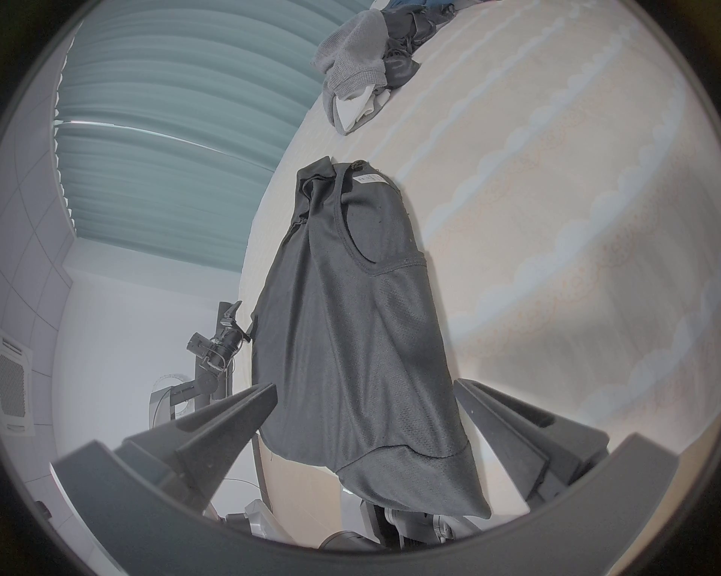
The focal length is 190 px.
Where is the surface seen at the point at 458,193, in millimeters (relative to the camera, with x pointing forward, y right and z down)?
(127, 73, -70)

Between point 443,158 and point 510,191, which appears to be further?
point 443,158

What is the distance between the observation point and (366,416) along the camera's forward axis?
140 millimetres

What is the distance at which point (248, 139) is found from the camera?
1111 mm

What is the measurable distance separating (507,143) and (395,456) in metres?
0.23

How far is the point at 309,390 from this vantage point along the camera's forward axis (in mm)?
228

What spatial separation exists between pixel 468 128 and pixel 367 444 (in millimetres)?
270

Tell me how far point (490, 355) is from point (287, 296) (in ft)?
1.07

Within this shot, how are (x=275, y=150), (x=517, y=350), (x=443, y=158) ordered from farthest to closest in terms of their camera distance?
(x=275, y=150)
(x=443, y=158)
(x=517, y=350)

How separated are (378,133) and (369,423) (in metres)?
0.33

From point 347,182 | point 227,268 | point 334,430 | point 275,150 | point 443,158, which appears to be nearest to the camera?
point 443,158

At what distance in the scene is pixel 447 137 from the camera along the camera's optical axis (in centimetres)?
13.8

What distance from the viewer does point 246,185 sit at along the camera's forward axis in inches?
56.36

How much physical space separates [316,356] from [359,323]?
0.316ft

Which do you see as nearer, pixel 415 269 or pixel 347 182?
pixel 415 269

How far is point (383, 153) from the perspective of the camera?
207mm

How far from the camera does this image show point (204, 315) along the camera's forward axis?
1986mm

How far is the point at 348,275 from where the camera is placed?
194mm

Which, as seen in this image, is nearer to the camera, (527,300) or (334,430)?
(527,300)

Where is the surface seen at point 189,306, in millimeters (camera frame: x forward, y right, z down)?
(1892, -2075, 227)

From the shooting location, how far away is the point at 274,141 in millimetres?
1186

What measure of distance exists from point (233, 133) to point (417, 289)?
1.75 meters

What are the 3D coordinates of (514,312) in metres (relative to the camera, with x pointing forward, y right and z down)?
(0.088, 0.084, 0.014)
